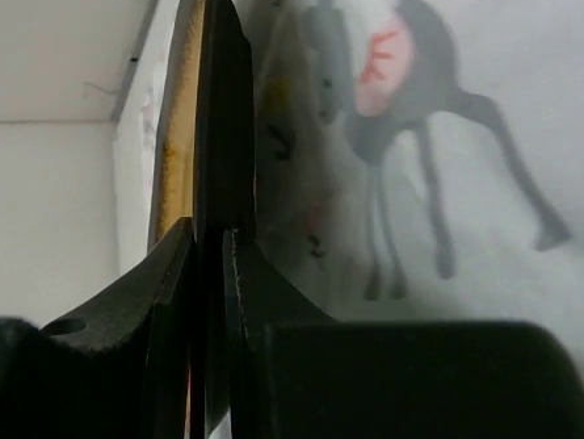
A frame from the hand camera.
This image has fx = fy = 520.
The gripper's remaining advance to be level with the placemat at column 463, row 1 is 2.1 cm.
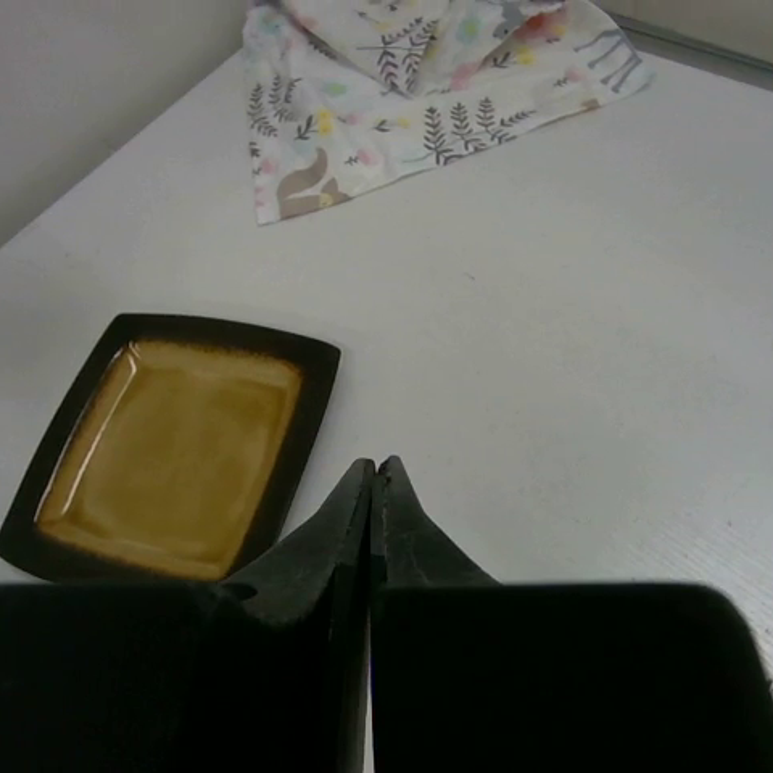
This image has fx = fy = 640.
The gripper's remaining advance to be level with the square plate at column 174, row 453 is 16.7 cm.
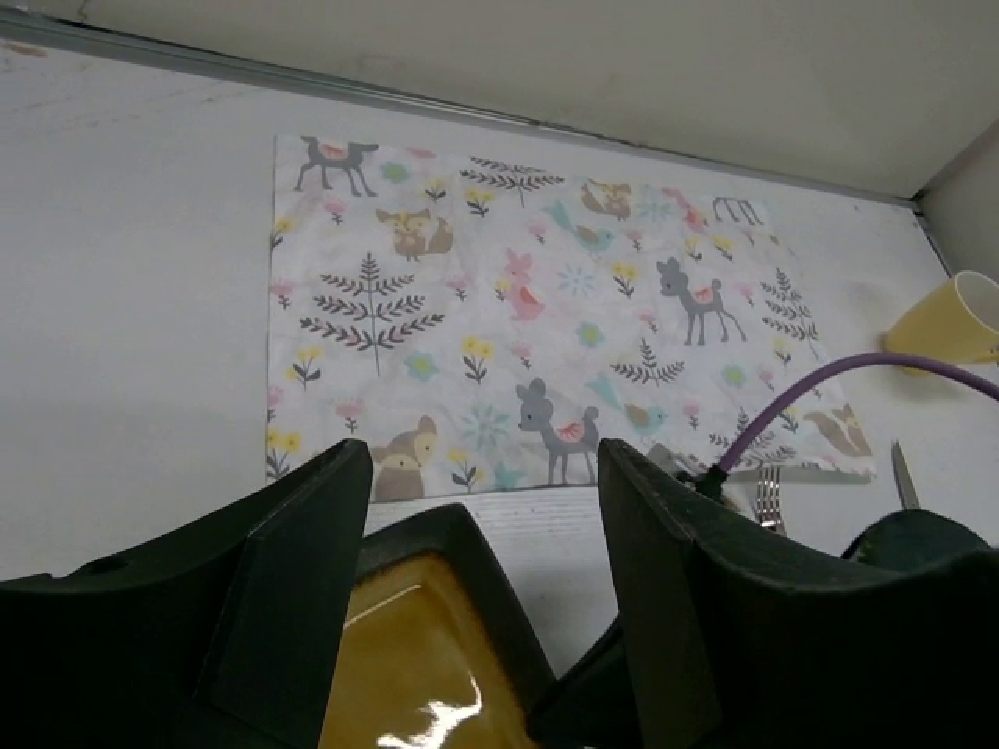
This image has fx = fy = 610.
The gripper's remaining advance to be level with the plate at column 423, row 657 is 2.6 cm.
